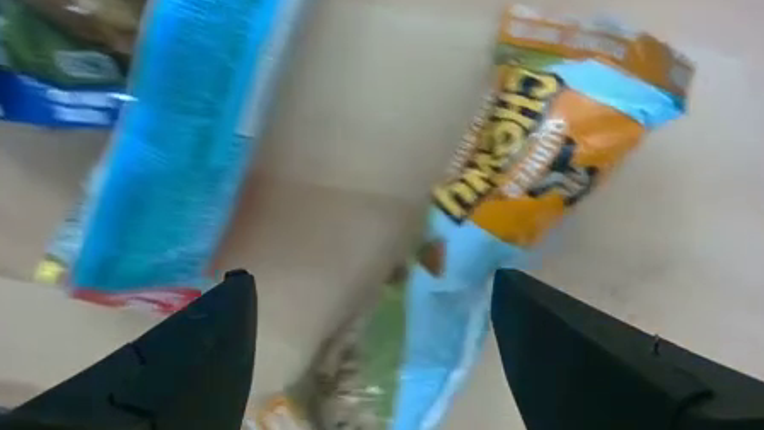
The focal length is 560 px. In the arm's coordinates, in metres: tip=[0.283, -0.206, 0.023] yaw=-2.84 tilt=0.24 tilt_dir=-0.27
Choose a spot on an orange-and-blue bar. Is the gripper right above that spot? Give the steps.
Orange-and-blue bar: pixel (509, 226)
Spot straight below the gripper: (391, 287)
Error right in the picture ≈ 0.022 m
Error up in the picture ≈ 0.014 m
Picture right, in the arm's axes = (cos(yaw), sin(yaw)) = (cos(-2.84), sin(-2.84)) = (-0.955, -0.297)
Picture up, in the arm's axes = (-sin(yaw), cos(yaw)) = (0.297, -0.955)
Move = error right × picture right + error up × picture up = 0.022 × (-0.955, -0.297) + 0.014 × (0.297, -0.955) = (-0.017, -0.020) m
Target = tip + move = (0.283, -0.206) + (-0.017, -0.020) = (0.266, -0.226) m
Length of the move = √((-0.017)² + (-0.020)²) = 0.026 m
Lined up (within 0.02 m)? 0.026 ≥ 0.02, so no
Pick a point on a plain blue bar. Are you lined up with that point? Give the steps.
Plain blue bar: pixel (202, 104)
Spot straight below the gripper: (391, 287)
Error right in the picture ≈ -0.041 m
Error up in the picture ≈ 0.037 m
Picture right, in the arm's axes = (cos(yaw), sin(yaw)) = (cos(-2.84), sin(-2.84)) = (-0.955, -0.297)
Picture up, in the arm's axes = (-sin(yaw), cos(yaw)) = (0.297, -0.955)
Move = error right × picture right + error up × picture up = -0.041 × (-0.955, -0.297) + 0.037 × (0.297, -0.955) = (0.050, -0.023) m
Target = tip + move = (0.283, -0.206) + (0.050, -0.023) = (0.333, -0.229) m
Length of the move = √(0.050² + (-0.023)²) = 0.055 m
Lined up (within 0.02 m)? 0.055 ≥ 0.02, so no
